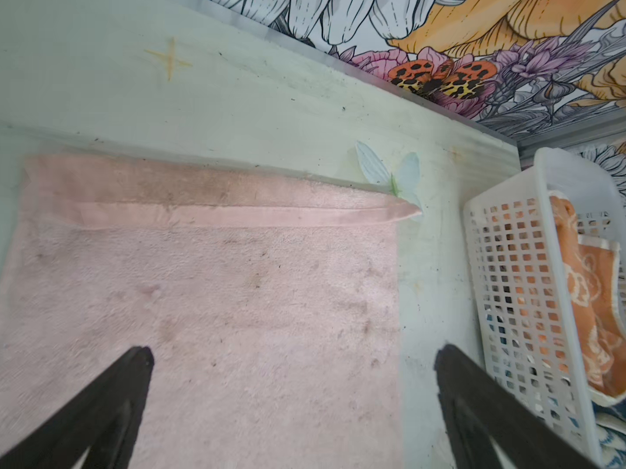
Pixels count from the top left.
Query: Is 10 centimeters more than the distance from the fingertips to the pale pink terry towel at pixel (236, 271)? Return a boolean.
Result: false
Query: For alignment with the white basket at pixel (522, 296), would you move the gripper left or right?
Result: right
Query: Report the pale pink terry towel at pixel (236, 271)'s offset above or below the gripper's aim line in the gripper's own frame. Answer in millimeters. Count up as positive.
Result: -59
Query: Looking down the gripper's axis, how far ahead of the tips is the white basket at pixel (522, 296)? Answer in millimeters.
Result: 167
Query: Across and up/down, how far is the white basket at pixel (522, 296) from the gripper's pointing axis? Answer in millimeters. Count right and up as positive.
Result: (241, -137)
